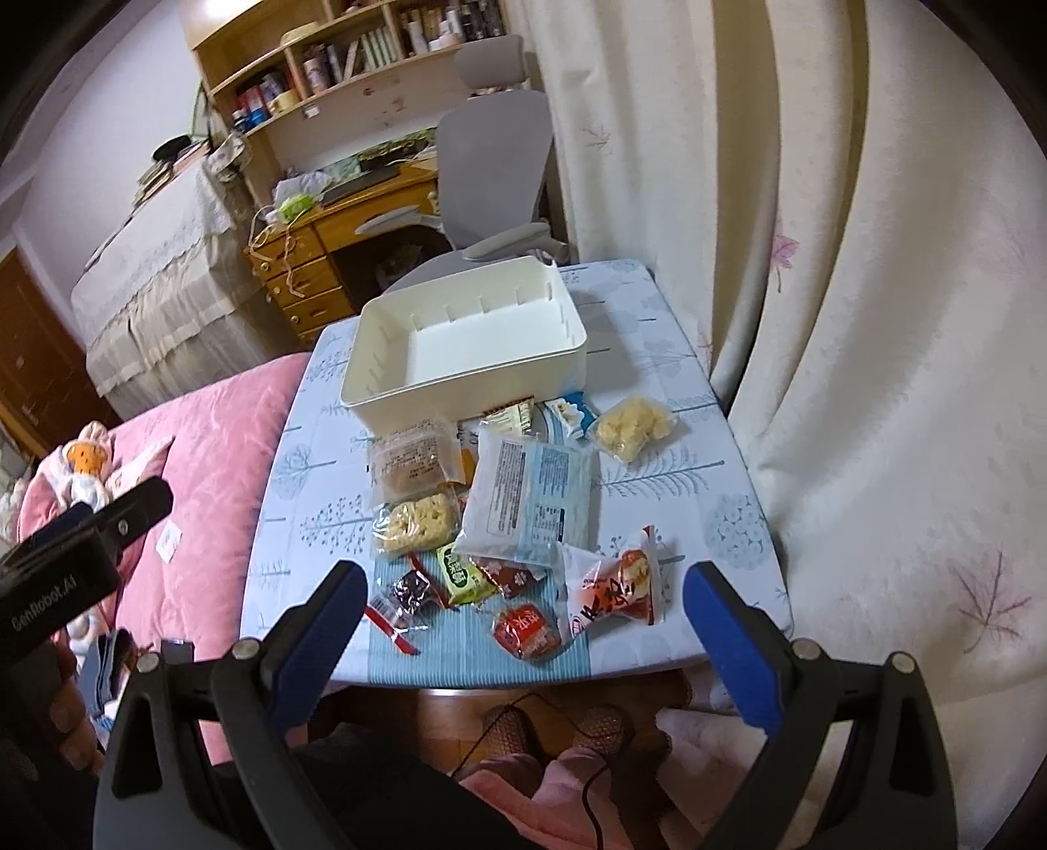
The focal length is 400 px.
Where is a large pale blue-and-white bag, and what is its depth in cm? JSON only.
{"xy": [530, 490], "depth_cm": 39.8}
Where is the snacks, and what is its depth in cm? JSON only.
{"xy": [498, 497], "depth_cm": 38.6}
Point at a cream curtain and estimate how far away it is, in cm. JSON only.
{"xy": [850, 327], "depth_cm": 18.2}
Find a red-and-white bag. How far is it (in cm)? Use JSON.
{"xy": [615, 591], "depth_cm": 31.5}
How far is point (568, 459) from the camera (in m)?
0.427
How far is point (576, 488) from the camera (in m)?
0.412
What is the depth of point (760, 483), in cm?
37.9
